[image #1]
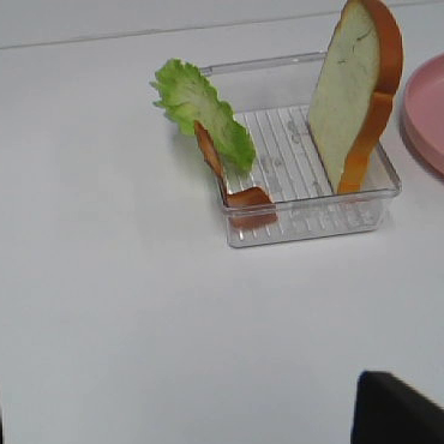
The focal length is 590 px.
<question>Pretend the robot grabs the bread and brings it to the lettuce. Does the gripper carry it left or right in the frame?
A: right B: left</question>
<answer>B</answer>
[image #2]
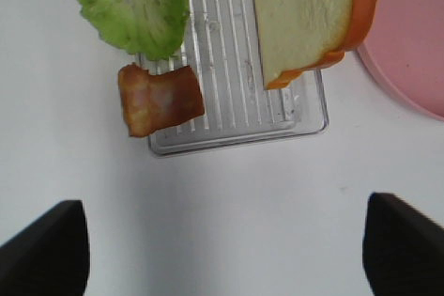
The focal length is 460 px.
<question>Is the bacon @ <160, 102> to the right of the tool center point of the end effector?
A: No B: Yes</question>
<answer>A</answer>
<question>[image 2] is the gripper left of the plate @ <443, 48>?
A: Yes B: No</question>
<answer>A</answer>
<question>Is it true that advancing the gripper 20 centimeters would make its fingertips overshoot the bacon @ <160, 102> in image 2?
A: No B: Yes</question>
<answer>A</answer>
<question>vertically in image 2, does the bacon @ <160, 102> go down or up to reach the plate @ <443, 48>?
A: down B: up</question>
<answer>B</answer>
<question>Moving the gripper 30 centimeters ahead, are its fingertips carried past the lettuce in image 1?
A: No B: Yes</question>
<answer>A</answer>
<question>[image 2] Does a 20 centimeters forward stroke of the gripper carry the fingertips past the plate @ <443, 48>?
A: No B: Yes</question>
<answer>A</answer>
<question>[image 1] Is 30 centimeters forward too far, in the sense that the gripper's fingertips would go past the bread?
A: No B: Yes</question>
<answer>A</answer>
